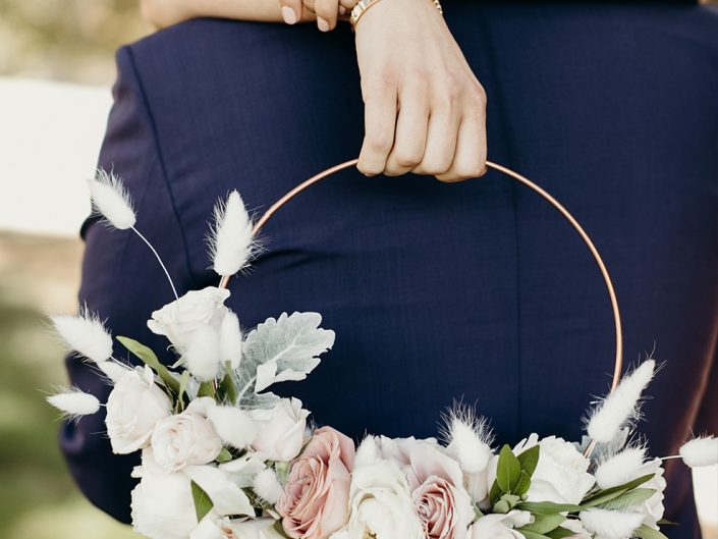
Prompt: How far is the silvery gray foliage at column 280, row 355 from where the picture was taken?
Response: ~80.2cm

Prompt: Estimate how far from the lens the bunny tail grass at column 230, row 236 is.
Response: ~77.7cm

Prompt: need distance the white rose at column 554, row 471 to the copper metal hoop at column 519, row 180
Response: ~19.5cm

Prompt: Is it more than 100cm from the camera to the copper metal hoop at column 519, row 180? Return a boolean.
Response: false

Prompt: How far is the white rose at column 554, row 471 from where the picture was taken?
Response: ~79.9cm

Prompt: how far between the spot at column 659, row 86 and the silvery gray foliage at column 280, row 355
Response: ~34.0cm

